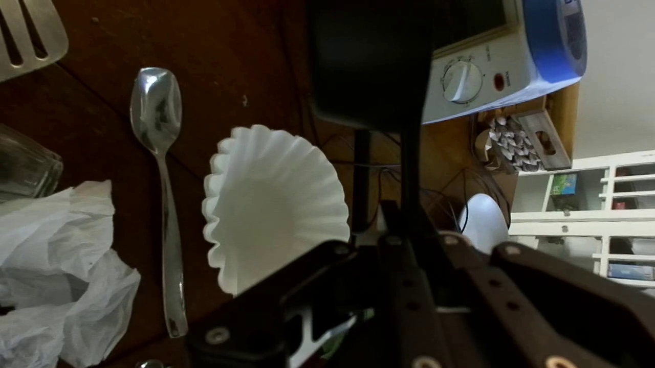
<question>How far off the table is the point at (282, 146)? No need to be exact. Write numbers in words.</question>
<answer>Forty-two millimetres</answer>
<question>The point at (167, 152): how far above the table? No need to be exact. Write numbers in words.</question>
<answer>Zero millimetres</answer>
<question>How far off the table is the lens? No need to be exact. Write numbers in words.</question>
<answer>Three hundred eight millimetres</answer>
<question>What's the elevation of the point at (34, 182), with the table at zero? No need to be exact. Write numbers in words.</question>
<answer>Thirty-three millimetres</answer>
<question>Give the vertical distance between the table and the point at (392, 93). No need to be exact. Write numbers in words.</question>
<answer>Two hundred thirty-three millimetres</answer>
